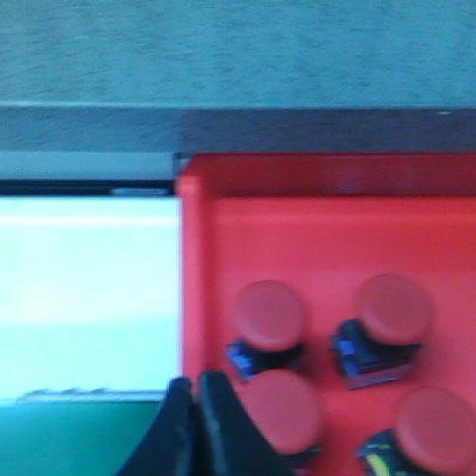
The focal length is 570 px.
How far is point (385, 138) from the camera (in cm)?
35.1
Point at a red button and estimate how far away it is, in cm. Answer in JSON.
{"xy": [269, 309], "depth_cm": 27.8}
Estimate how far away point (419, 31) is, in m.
0.36
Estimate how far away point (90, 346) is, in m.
0.35
